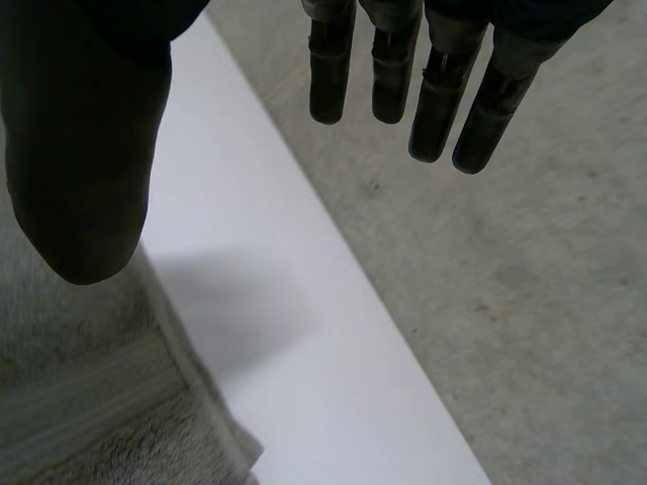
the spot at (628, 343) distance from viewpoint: 422 millimetres
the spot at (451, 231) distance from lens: 495 millimetres
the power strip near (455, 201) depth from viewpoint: not in view
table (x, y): (304, 334)
